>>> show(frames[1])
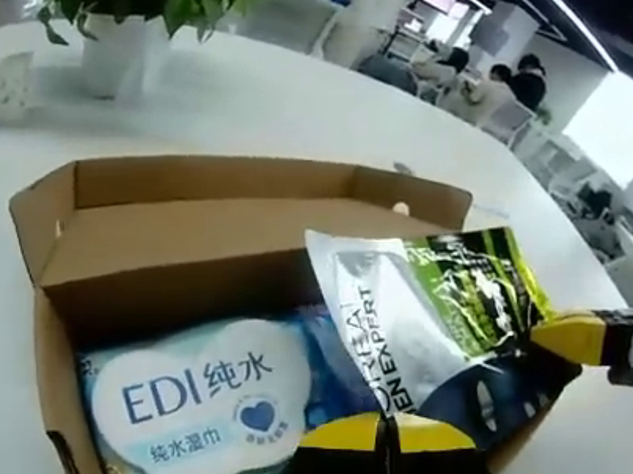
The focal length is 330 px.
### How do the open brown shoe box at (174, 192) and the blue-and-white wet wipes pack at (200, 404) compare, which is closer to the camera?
The blue-and-white wet wipes pack

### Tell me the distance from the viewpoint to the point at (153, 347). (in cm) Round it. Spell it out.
Fourteen centimetres

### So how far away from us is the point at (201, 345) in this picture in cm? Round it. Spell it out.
Fifteen centimetres

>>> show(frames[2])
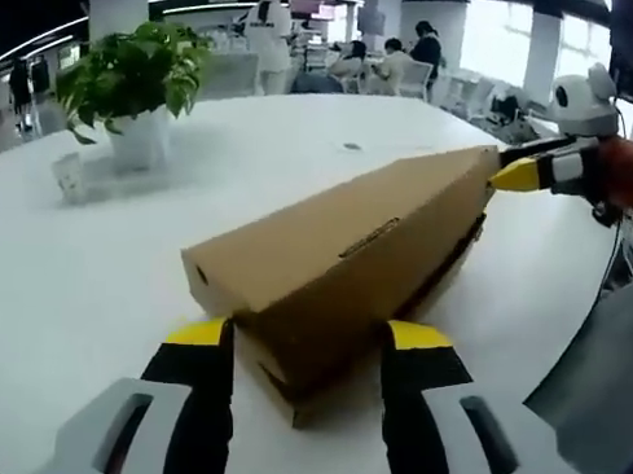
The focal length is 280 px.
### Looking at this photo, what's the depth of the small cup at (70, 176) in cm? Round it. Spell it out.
Thirty-five centimetres

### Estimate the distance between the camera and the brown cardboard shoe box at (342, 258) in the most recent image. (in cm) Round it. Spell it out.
Eleven centimetres

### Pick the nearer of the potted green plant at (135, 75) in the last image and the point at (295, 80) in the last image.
The potted green plant at (135, 75) in the last image

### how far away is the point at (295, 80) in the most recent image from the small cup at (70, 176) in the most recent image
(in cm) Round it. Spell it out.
Three hundred centimetres

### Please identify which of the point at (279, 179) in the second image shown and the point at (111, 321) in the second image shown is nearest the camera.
The point at (111, 321) in the second image shown

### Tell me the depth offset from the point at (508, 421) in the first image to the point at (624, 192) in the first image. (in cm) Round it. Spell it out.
Three hundred thirty-seven centimetres

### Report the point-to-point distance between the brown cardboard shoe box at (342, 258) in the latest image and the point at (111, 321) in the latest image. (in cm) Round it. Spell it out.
Twenty-eight centimetres

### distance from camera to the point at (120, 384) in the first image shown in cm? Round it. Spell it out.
Twelve centimetres

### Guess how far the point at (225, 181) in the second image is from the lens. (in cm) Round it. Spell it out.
Forty-seven centimetres

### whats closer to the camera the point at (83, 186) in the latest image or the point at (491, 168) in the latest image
The point at (491, 168) in the latest image

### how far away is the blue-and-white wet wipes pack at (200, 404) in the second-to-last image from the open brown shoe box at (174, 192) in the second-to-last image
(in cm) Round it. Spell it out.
Twenty centimetres

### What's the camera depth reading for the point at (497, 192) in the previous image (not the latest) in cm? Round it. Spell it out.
Sixty-six centimetres

